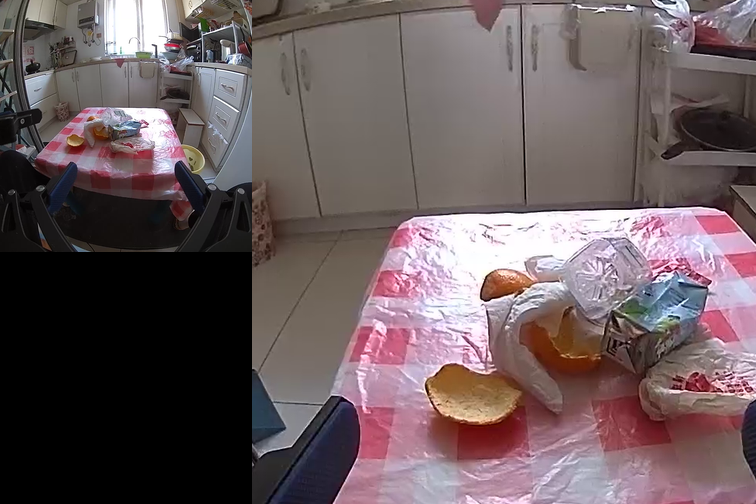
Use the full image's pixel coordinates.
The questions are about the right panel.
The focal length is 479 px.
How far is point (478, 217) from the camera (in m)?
0.694
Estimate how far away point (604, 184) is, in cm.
156.8
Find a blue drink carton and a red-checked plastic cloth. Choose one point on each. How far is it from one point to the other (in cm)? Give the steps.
Blue drink carton: pixel (656, 324), depth ~ 39.7 cm
Red-checked plastic cloth: pixel (591, 475), depth ~ 32.0 cm
Gap across the image ~ 11.8 cm
Depth gap = 39.7 - 32.0 = 7.7 cm
Straight-line distance = sqrt(gap across the image**2 + depth gap**2) = sqrt(11.8**2 + 7.7**2) = 14.1 cm
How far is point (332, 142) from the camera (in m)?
1.425
